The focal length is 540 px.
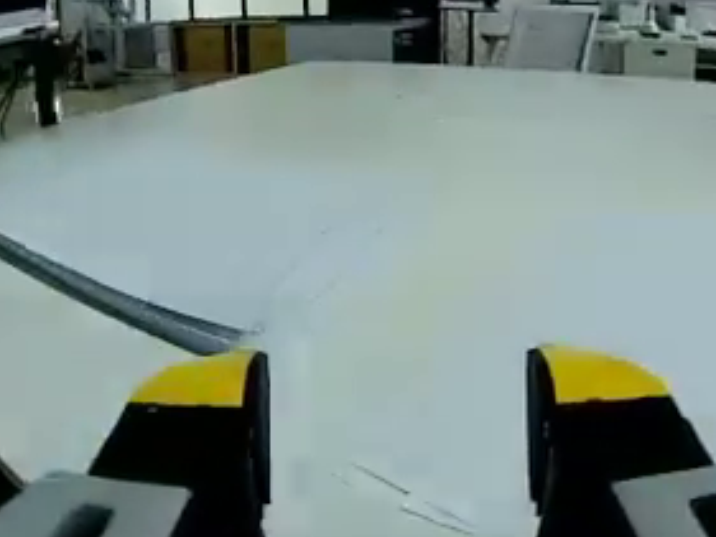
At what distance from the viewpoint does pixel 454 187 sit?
444 millimetres

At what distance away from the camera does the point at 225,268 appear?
29.7 cm

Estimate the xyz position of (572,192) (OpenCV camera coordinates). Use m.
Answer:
(0.178, -0.058, 0.422)

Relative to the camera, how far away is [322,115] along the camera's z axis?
71.0 centimetres

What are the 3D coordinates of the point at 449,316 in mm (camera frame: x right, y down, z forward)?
(46, 26, 273)

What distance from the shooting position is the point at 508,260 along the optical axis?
1.062 feet

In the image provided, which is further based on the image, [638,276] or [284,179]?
[284,179]

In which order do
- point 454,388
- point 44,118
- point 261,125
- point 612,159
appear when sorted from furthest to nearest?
point 44,118
point 261,125
point 612,159
point 454,388

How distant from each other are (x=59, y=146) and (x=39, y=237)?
356 millimetres

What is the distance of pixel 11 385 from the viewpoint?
0.699ft

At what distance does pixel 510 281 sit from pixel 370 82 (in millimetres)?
794

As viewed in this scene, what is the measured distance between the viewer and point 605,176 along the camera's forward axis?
44.7cm

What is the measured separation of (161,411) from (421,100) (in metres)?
0.789

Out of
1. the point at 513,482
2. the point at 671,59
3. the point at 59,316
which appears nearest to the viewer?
the point at 513,482

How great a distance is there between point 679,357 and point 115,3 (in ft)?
20.860

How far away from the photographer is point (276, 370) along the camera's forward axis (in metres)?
0.239

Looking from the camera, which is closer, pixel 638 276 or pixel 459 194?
pixel 638 276

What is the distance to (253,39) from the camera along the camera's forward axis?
5.199 meters

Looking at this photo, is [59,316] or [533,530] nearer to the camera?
[533,530]

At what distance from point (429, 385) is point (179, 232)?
19.5cm

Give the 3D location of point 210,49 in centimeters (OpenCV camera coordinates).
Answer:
(-165.7, -231.5, 536.7)

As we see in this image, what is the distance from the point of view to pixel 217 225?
355mm

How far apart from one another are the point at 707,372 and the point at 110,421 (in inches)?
10.05
